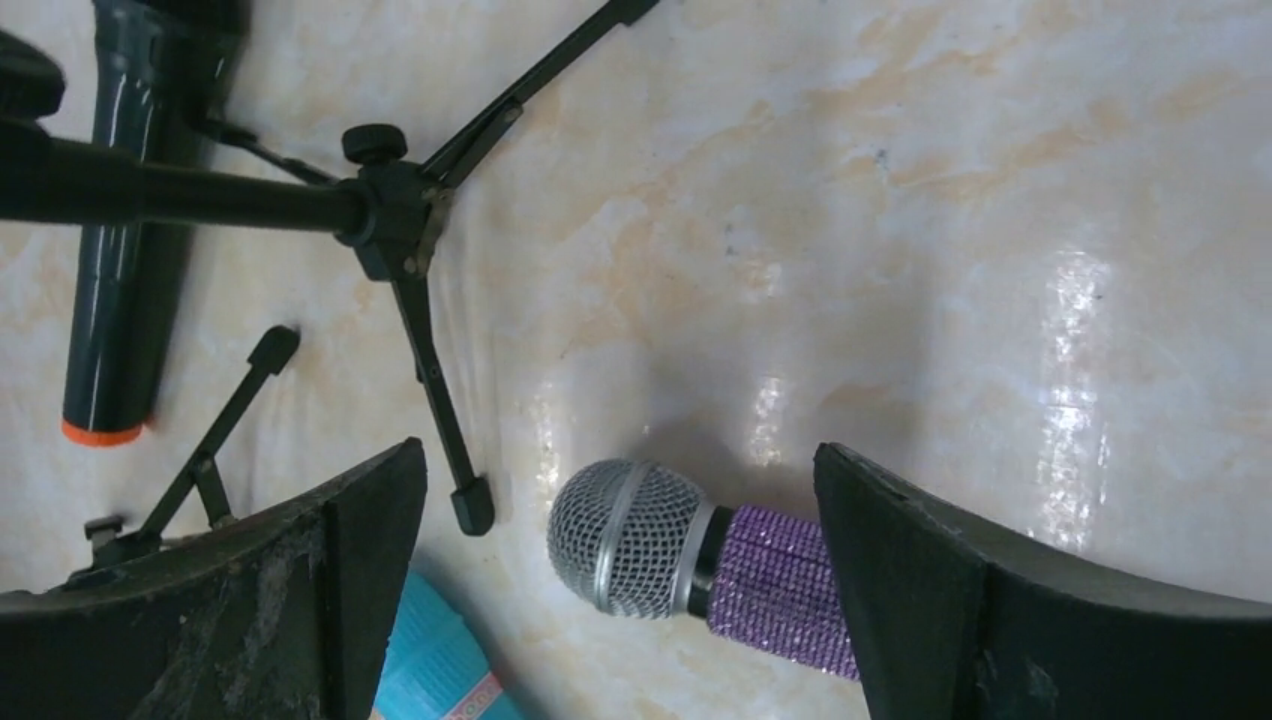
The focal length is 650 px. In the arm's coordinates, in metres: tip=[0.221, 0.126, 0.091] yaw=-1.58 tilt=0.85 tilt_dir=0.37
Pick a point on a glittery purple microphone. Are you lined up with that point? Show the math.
Glittery purple microphone: pixel (660, 555)
Where the gripper would land if lowered vertically: (716, 403)
Error right in the picture ≈ -0.004 m
Error up in the picture ≈ -0.040 m
Picture right, in the arm's axes = (cos(yaw), sin(yaw)) = (cos(-1.58), sin(-1.58)) = (-0.009, -1.000)
Picture up, in the arm's axes = (-sin(yaw), cos(yaw)) = (1.000, -0.009)
Move = error right × picture right + error up × picture up = -0.004 × (-0.009, -1.000) + (-0.040) × (1.000, -0.009) = (-0.040, 0.004) m
Target = tip + move = (0.221, 0.126) + (-0.040, 0.004) = (0.181, 0.130) m
Length of the move = √((-0.040)² + 0.004²) = 0.040 m
Lined up (within 0.02 m)? 0.040 ≥ 0.02, so no
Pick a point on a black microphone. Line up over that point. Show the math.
Black microphone: pixel (170, 41)
Where the gripper would land if lowered vertically: (716, 403)
Error right in the picture ≈ -0.210 m
Error up in the picture ≈ 0.136 m
Picture right, in the arm's axes = (cos(yaw), sin(yaw)) = (cos(-1.58), sin(-1.58)) = (-0.009, -1.000)
Picture up, in the arm's axes = (-sin(yaw), cos(yaw)) = (1.000, -0.009)
Move = error right × picture right + error up × picture up = -0.210 × (-0.009, -1.000) + 0.136 × (1.000, -0.009) = (0.138, 0.209) m
Target = tip + move = (0.221, 0.126) + (0.138, 0.209) = (0.359, 0.335) m
Length of the move = √(0.138² + 0.209²) = 0.250 m
Lined up before the move (within 0.02 m)? 0.250 ≥ 0.02, so no
